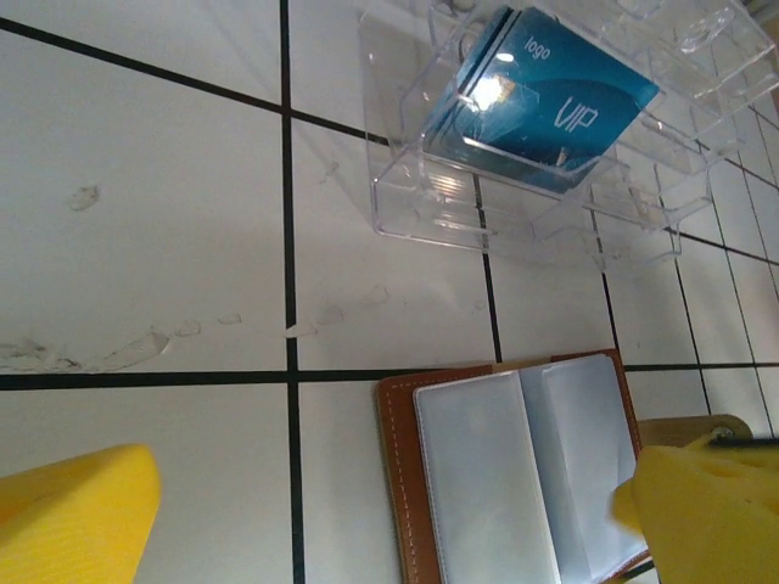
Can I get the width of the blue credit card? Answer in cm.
About 5.7 centimeters across.
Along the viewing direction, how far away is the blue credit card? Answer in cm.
17.9 centimeters.
